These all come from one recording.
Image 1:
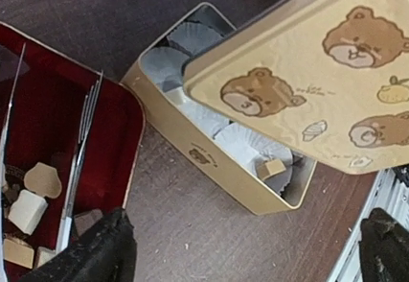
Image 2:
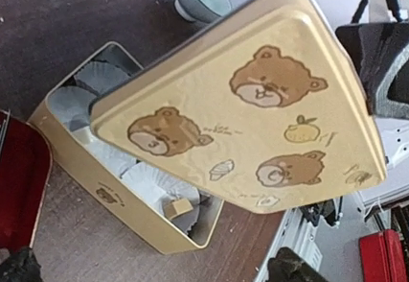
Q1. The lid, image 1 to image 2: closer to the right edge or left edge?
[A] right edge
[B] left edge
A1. B

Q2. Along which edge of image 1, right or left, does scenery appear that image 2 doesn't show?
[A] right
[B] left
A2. B

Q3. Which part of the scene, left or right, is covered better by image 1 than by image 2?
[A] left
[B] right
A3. A

